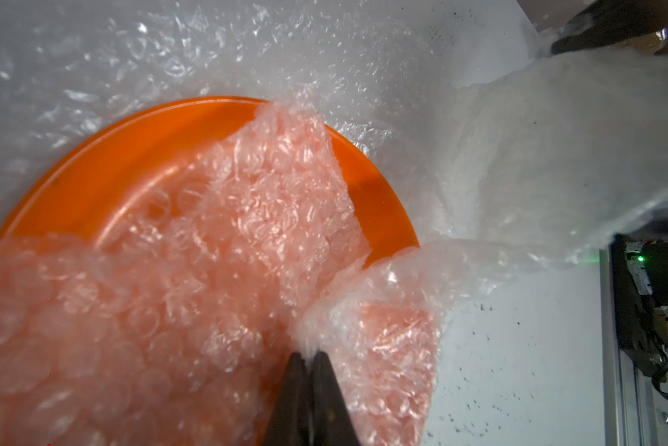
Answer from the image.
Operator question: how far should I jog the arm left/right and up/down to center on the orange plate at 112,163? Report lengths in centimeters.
Move 7.1 cm left and 6.4 cm up to align with the orange plate at 112,163.
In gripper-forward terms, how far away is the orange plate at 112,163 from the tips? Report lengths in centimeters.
About 2.8 cm, forward only.
